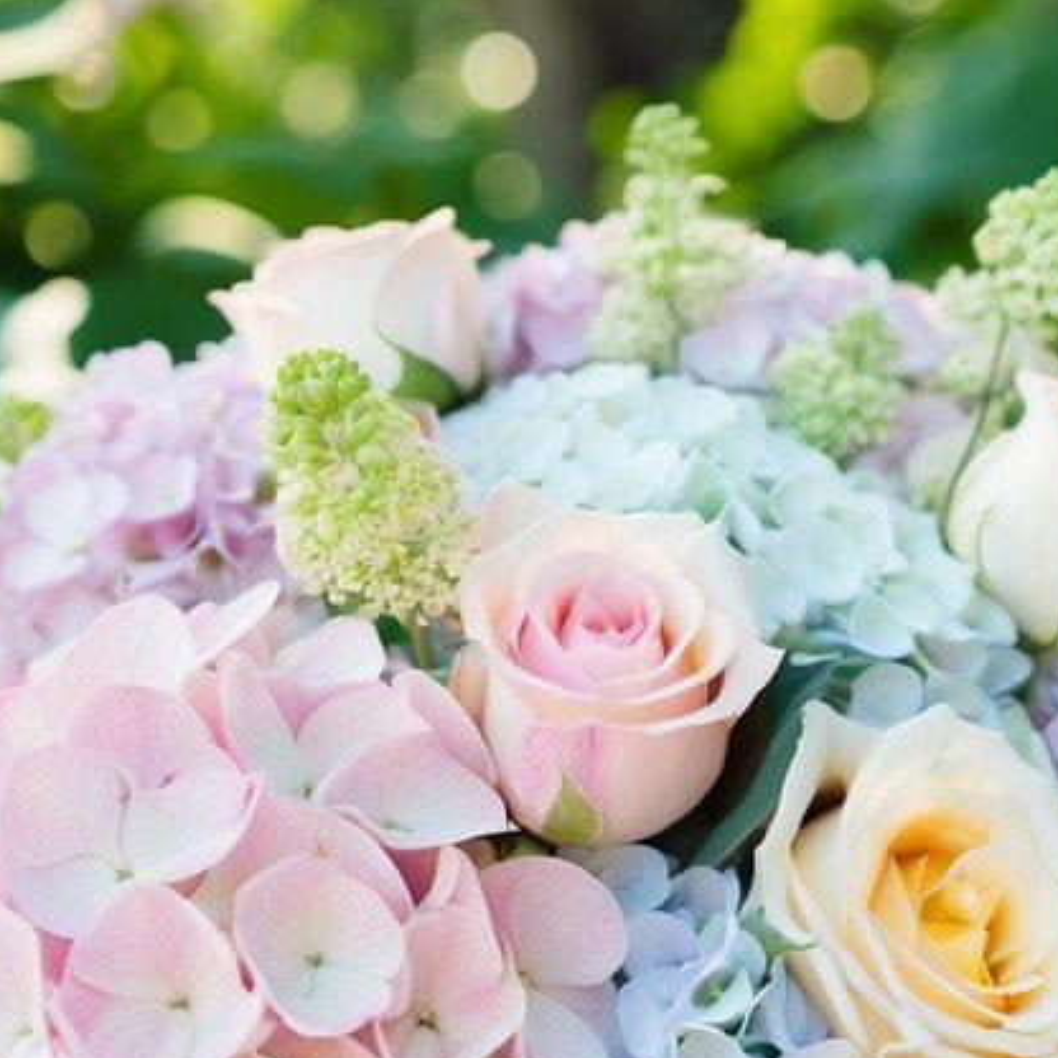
Question: Compute the depth of the white hydrangea at pixel column 759, row 509 in camera coordinates. [inches] Number only.
Answer: 32.3

Question: In this picture, how far from the camera is the yellow rose at pixel column 952, row 919, in inches? Number only.
Answer: 30.3

Question: Taking depth into account, what's the distance between the white hydrangea at pixel column 759, row 509 and the yellow rose at pixel column 952, row 919, in inches? Number only.
Answer: 3.5

